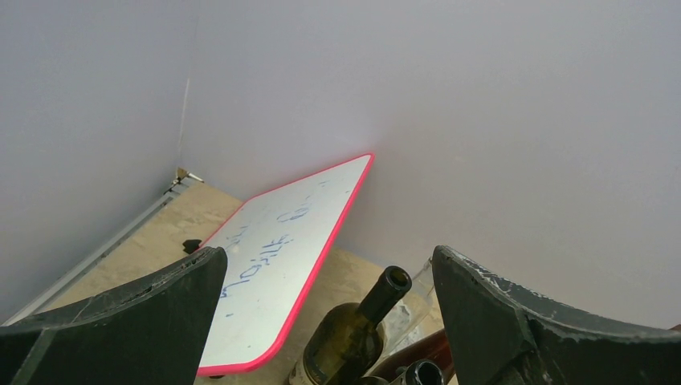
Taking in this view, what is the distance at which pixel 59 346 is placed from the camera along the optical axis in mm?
63

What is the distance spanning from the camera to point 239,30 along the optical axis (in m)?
0.55

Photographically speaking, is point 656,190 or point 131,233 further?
point 131,233

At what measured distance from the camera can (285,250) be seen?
0.40m

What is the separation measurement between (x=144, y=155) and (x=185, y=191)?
116 mm

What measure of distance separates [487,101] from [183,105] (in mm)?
533

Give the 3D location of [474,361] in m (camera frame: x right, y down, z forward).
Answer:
(0.038, 0.049, 0.101)

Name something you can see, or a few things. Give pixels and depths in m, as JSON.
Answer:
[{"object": "red-edged whiteboard", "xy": [282, 248], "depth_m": 0.411}]

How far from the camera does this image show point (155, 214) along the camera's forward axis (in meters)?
0.63

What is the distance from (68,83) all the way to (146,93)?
0.476ft

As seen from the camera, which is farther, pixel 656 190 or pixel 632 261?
pixel 632 261

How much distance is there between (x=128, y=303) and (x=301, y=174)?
23.12 inches

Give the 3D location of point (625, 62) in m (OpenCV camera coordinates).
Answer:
(0.366, -0.174, 0.446)

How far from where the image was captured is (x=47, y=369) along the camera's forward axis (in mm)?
61

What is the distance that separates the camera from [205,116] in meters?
0.66

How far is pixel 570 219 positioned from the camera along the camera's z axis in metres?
0.58

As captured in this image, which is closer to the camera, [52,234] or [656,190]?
[52,234]

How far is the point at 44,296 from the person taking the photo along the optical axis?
0.48m
